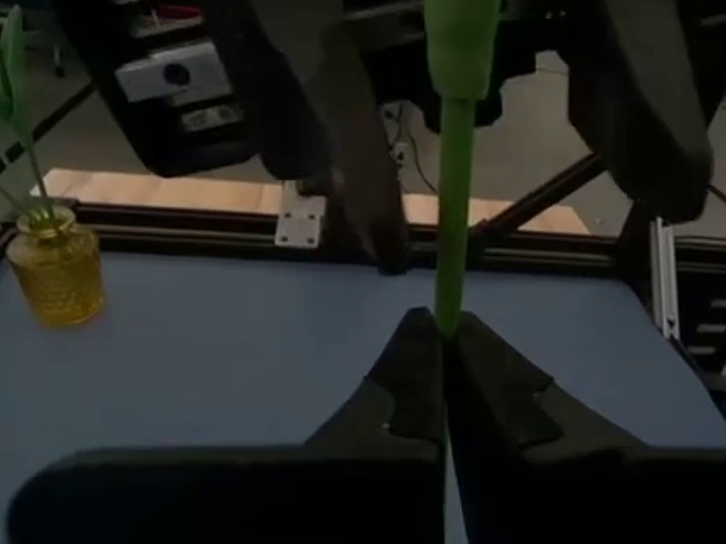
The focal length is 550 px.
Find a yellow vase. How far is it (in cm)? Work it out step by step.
Location: (54, 258)
Opposite edges: (45, 221), (73, 324)
Apparent span = √((73 - 45)² + (324 - 221)²) = 107 px
True span ≈ 10.1 cm
Distance = focal length × true span / apparent span = 550 × 10.1 / 107 = 51.9 cm
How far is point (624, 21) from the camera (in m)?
0.100
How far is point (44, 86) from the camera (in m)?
3.094
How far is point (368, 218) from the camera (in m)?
0.088
